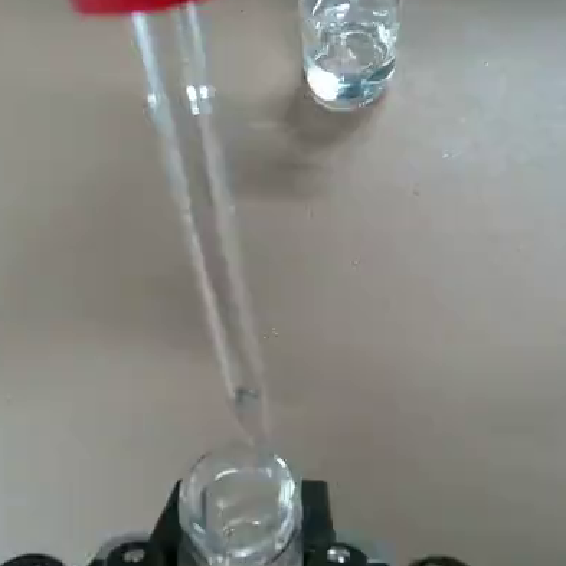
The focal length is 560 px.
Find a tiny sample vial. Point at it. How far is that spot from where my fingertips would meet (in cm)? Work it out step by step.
Where the fingertips would meet: at (253, 510), depth: about 15.6 cm
Tiny sample vial: at (349, 12), depth: about 31.3 cm
Forward = object depth - fingertip depth = 31.3 - 15.6 = 15.7 cm
Right of the fingertips: about 4.5 cm
Down from the fingertips: about -23.0 cm
Distance = sqrt(forward^2 + right^2 + down^2) = sqrt(15.7^2 + 4.5^2 + (-23.0)^2) = 28.2 cm
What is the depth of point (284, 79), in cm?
36.3
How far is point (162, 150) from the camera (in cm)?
36.0
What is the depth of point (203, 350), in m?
0.33
